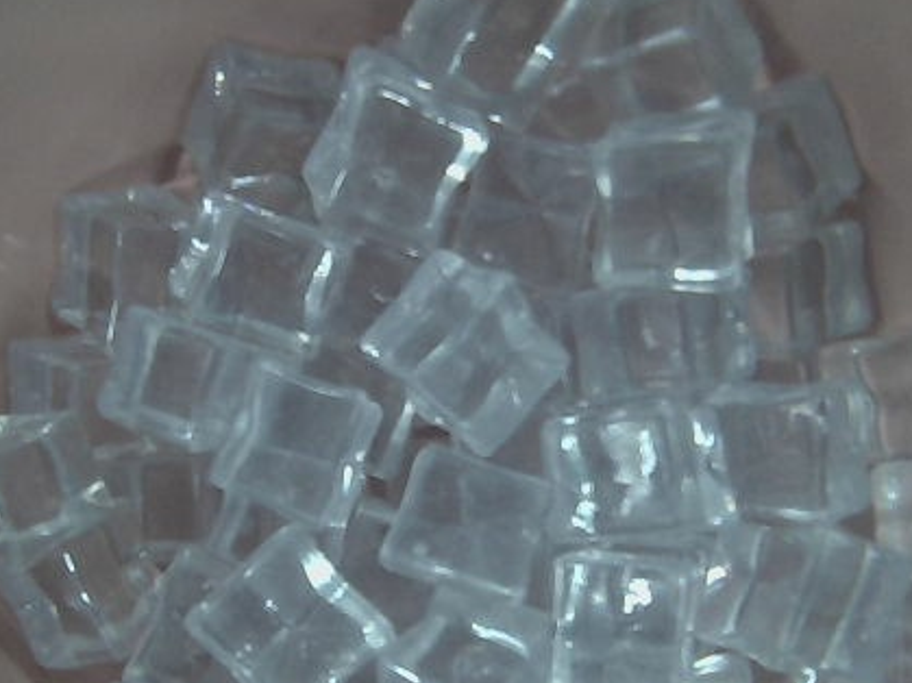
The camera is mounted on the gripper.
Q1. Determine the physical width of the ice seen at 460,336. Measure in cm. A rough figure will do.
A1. 3 centimetres

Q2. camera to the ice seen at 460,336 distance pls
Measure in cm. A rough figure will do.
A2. 16 centimetres

